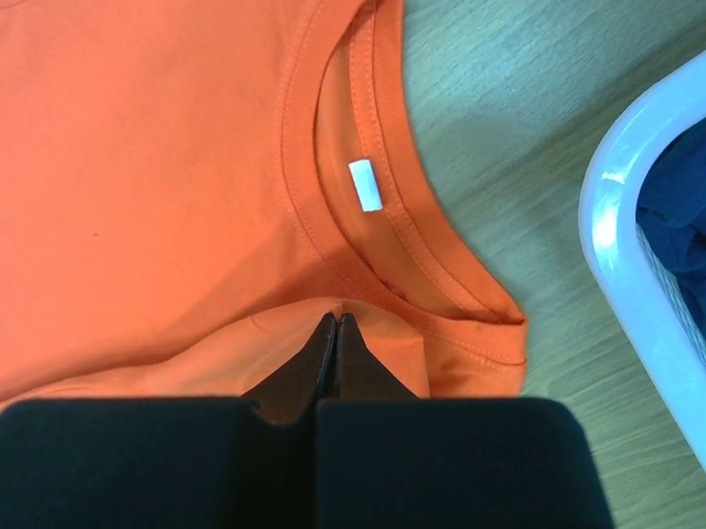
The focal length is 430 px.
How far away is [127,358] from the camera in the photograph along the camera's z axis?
311 mm

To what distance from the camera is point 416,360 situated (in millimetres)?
234

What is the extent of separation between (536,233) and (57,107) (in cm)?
28.9

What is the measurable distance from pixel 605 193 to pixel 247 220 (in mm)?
194

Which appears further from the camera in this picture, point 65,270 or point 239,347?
point 65,270

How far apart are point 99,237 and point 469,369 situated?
0.819ft

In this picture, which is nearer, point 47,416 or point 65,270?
point 47,416

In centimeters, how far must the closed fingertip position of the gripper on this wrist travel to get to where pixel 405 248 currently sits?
9.7

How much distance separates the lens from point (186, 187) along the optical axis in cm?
25.9

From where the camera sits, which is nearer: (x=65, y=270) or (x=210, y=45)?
(x=210, y=45)

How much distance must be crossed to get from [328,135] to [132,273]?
0.537 feet

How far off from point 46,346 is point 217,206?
0.193 m

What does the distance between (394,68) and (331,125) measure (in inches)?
1.66

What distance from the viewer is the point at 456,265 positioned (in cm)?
23.3

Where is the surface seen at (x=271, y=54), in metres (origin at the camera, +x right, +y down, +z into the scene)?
(-0.044, -0.111, 0.224)

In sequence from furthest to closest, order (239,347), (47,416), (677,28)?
(239,347) → (677,28) → (47,416)

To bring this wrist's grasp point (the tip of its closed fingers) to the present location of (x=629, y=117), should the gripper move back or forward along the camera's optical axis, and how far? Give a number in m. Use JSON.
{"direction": "back", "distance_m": 0.041}

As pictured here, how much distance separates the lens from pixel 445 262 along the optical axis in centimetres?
23.4

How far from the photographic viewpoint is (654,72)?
7.47 inches

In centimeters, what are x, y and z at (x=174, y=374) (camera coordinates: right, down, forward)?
(-12.4, 7.3, 29.4)

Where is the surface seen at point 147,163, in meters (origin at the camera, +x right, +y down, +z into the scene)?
(-0.126, -0.062, 0.260)

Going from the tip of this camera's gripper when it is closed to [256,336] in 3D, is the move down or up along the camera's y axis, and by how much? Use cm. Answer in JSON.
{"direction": "down", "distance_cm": 2.3}

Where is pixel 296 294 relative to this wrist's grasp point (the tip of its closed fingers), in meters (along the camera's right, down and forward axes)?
(-0.030, -0.003, 0.115)

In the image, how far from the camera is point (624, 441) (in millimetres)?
247

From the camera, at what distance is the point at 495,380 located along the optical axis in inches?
9.66

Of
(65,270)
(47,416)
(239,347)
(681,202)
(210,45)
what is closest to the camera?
(47,416)

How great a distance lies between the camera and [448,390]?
0.253 meters
